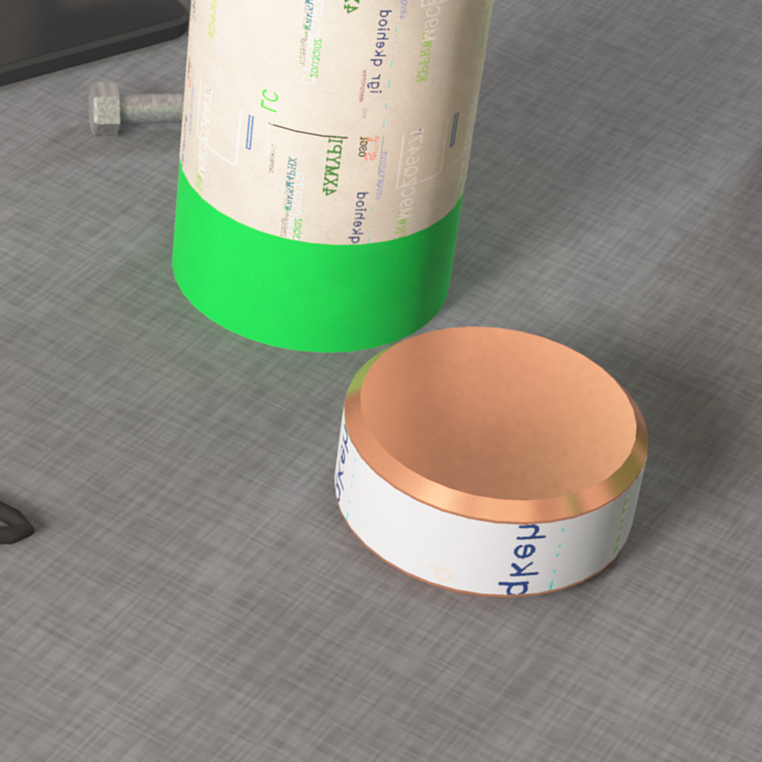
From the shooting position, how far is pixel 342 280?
30.72 inches

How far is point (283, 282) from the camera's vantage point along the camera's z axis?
0.781m

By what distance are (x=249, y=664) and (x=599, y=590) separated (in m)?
0.103

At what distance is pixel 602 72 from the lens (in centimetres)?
94.7

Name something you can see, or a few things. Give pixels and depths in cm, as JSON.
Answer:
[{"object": "can", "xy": [490, 462], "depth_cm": 70.7}]

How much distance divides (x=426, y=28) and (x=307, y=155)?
0.051 metres

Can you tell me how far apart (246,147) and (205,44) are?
0.104 ft

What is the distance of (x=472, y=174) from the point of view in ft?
2.901

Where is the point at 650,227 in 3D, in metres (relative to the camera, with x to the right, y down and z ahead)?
(0.089, -0.051, 0.870)

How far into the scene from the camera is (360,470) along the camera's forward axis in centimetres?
71.2

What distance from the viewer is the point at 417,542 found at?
0.706 m

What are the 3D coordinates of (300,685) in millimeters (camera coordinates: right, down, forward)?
(-21, 79, 681)

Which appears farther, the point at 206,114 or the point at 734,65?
the point at 734,65

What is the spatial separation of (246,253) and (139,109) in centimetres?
11.5

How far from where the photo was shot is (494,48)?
95.3cm

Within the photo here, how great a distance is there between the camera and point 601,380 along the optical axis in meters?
0.742

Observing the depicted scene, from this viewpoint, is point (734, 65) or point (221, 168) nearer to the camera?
point (221, 168)

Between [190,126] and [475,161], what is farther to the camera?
[475,161]
